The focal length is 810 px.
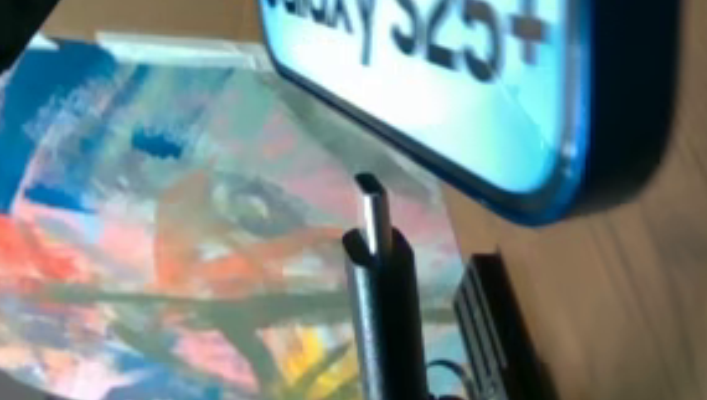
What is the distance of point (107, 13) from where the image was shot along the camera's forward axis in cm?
84.0

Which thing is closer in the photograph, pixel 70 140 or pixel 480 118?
pixel 480 118

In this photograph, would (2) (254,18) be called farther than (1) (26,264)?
No

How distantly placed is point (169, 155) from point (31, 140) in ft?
0.533

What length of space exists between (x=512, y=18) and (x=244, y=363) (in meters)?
1.271

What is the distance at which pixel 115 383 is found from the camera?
4.206ft

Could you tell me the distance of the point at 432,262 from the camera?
3.753ft

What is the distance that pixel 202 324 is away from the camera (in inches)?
47.70

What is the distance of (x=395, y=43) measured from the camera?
67 mm

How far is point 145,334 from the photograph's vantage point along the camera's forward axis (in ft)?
3.979

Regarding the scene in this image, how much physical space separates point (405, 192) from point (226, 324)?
14.07 inches

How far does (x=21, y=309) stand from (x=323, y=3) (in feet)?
3.889

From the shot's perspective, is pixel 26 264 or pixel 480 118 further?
pixel 26 264

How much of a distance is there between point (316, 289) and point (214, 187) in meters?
0.238

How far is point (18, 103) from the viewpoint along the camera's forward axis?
932 mm

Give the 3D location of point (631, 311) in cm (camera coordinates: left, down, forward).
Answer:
(-15.1, 6.0, 43.5)

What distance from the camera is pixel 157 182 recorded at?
3.371 ft

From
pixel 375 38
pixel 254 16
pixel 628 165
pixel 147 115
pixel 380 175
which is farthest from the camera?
pixel 380 175

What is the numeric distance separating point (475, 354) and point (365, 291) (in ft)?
1.700

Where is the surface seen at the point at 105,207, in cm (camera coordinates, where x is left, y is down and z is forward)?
(31.9, 0.9, 104.6)

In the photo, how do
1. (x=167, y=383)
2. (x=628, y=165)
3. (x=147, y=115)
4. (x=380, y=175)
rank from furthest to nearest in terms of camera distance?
(x=167, y=383) → (x=380, y=175) → (x=147, y=115) → (x=628, y=165)

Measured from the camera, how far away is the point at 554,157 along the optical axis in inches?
1.89

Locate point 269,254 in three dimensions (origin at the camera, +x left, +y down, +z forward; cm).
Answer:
(11.7, 7.5, 112.9)
